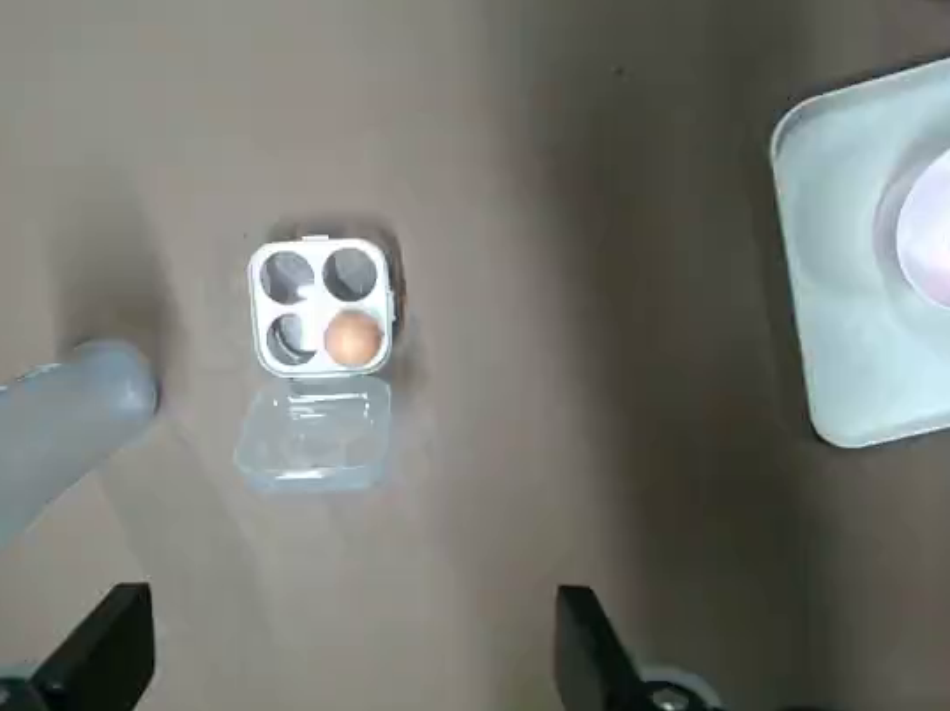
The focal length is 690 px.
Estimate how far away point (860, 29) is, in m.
0.472
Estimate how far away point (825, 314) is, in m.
0.512
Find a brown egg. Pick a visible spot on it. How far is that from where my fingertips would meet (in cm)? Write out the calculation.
Where the fingertips would meet: pixel (358, 595), depth ≈ 15.6 cm
Brown egg: pixel (354, 336), depth ≈ 49.9 cm
Forward = object depth - fingertip depth = 49.9 - 15.6 = 34.3 cm
Right of the fingertips ≈ -2.2 cm
Down from the fingertips ≈ -7.8 cm
Distance = √(forward² + right² + down²) = √(34.3² + (-2.2)² + (-7.8)²) = 35.2 cm
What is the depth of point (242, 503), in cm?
58.7
